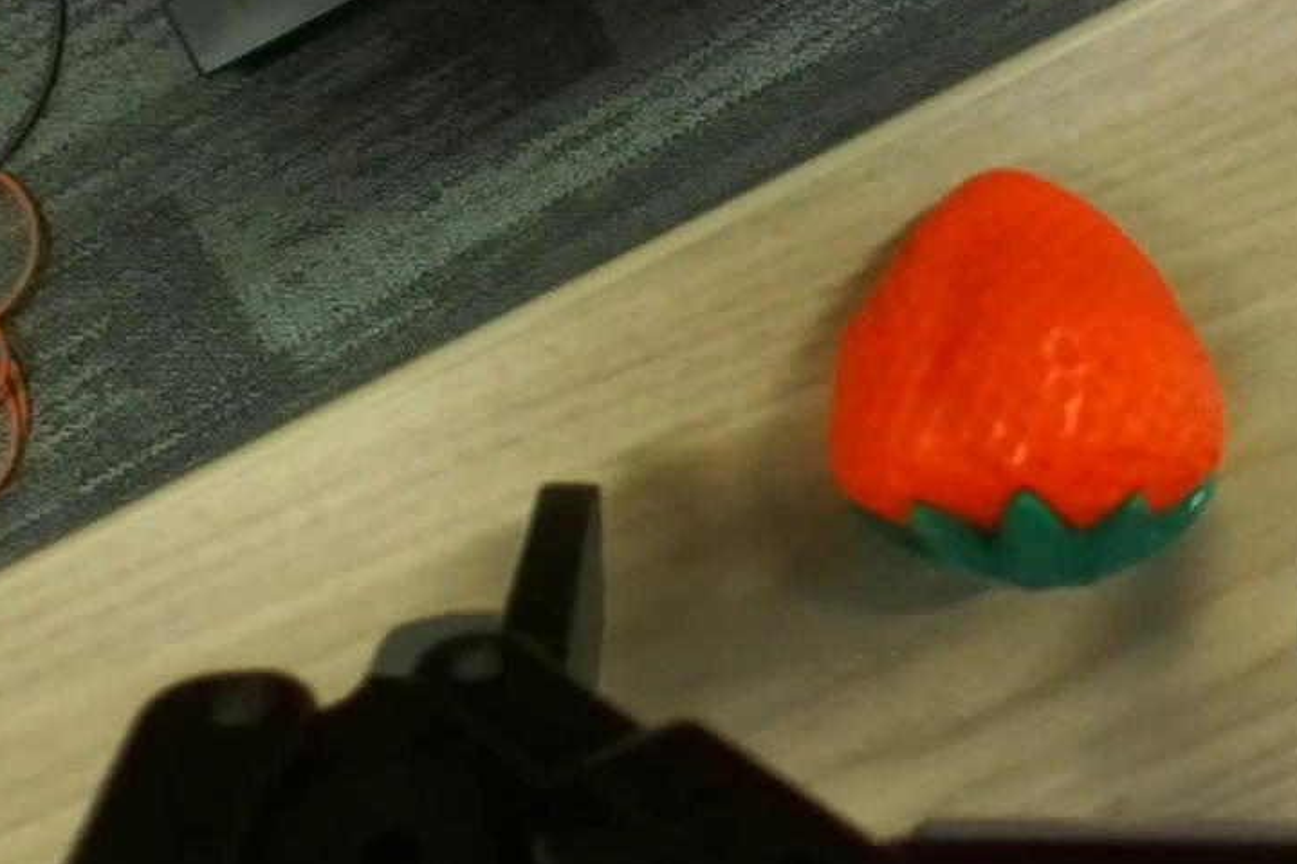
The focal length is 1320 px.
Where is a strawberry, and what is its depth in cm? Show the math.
Pixel: (1029, 406)
Edge pixels: (877, 281), (1189, 521)
Size in pixels = √((1189 - 877)² + (521 - 281)²) = 394 px
Real size ≈ 4.7 cm
Distance from the camera = focal length × real size / size in pixels = 1320 × 4.7 / 394 = 15.7 cm
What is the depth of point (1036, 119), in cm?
17.8
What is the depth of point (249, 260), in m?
1.24
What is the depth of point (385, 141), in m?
1.23
